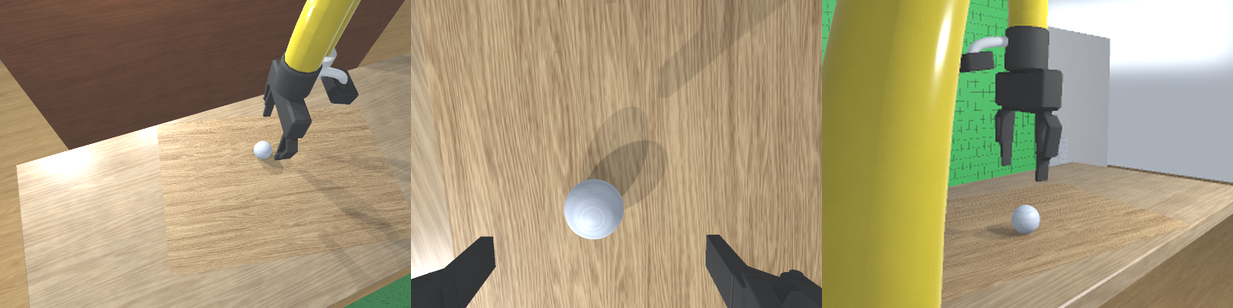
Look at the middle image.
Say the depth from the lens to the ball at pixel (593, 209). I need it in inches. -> 7.9in.
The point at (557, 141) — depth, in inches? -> Estimated at 9.2in.
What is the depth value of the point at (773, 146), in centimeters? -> Maybe 24.0cm.
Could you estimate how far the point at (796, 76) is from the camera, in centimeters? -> The camera is 23.2cm from the point at (796, 76).
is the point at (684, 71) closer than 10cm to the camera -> No.
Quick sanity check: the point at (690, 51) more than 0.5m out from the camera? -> No.
